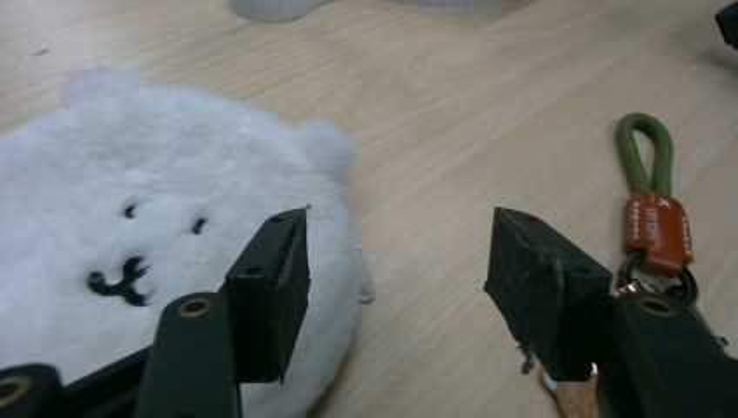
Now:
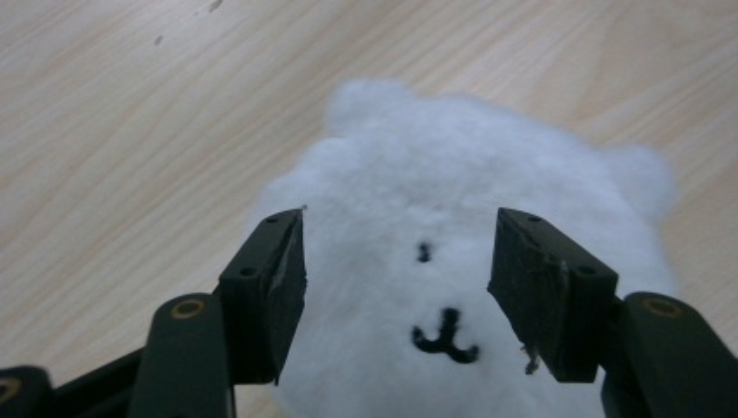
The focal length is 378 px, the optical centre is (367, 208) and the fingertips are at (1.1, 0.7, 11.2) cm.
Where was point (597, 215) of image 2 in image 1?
[283, 169]
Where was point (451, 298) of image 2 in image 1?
[139, 242]
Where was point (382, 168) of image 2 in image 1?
[99, 130]
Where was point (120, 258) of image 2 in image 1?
out of view
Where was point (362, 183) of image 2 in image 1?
[78, 142]
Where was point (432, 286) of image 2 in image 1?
[126, 232]
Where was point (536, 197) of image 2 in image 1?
[236, 158]
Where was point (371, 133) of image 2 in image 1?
[97, 105]
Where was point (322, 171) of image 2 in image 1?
[38, 130]
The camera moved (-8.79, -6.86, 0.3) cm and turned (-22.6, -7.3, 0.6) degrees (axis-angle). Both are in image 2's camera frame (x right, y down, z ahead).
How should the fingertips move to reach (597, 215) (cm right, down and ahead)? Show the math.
Match in image 1: (283, 169)
Lens distortion: small
Without the rotation = (283, 169) rotated by (22.6, 7.3, -0.6) degrees = (324, 6)
Disparity in x = 324 - 597 = -273 px
Pixels from centre = 324 - 367 = -43 px
Depth = (focal length × move right - pixels from centre × move ahead) / disparity = (378 × (-8.79) - (-43) × 0.3) / (-273) = (-3322.62 - (-12.9)) / (-273) = -3309.72 / (-273) = 12.1 cm
Right of the camera = (x - centre x) × depth / focal length = (597 - 367) × 12.1 / 378 = 7.4 cm
Down from the camera = (y - centre y) × depth / focal length = (215 - 208) × 12.1 / 378 = 0.2 cm
From the fingertips = (right, down, depth) - fingertips = (7.4, 0.2, 12.1) - (1.1, 0.7, 11.2) = (6.3, -0.5, 0.9) cm
Between the fingers? no
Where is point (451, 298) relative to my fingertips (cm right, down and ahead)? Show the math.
Match in image 1: (139, 242)
Lens distortion: small
Without the rotation = (139, 242) rotated by (22.6, 7.3, -0.6) degrees = (193, 94)
Disparity in x = 193 - 451 = -258 px
Pixels from centre = 193 - 367 = -174 px
Depth = (focal length × move right - pixels from centre × move ahead) / disparity = (378 × (-8.79) - (-174) × 0.3) / (-258) = (-3322.62 - (-52.2)) / (-258) = -3270.42 / (-258) = 12.7 cm
Right of the camera = (x - centre x) × depth / focal length = (451 - 367) × 12.7 / 378 = 2.8 cm
Down from the camera = (y - centre y) × depth / focal length = (298 - 208) × 12.7 / 378 = 3.0 cm
From the fingertips = (right, down, depth) - fingertips = (2.8, 3.0, 12.7) - (1.1, 0.7, 11.2) = (1.7, 2.3, 1.5) cm
Between the fingers? no
